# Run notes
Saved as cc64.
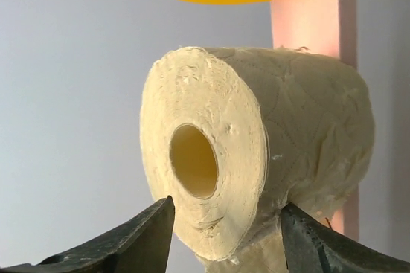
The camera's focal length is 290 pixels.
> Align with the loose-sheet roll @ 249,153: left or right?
Pretty sure it's right.
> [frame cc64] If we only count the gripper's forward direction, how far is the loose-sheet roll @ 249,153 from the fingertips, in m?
0.008 meters.
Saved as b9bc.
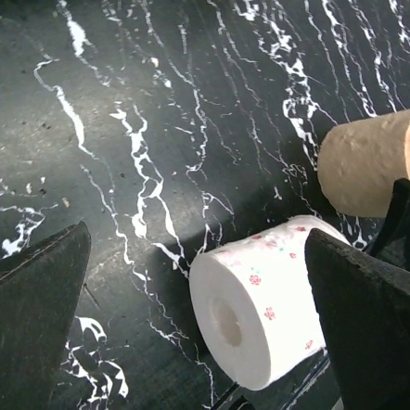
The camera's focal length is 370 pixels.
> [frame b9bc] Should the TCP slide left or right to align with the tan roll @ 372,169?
Right, judging by the image.
